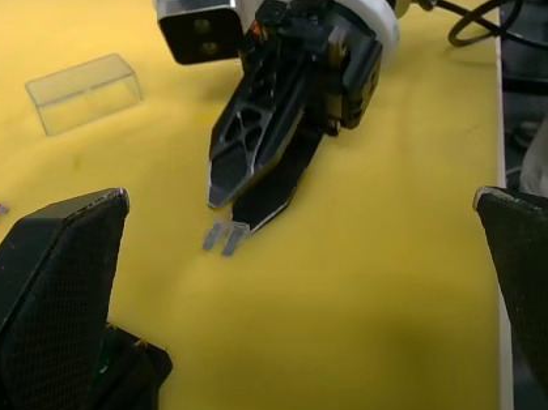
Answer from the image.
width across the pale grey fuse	1.7 cm.
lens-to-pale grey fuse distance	23.5 cm.
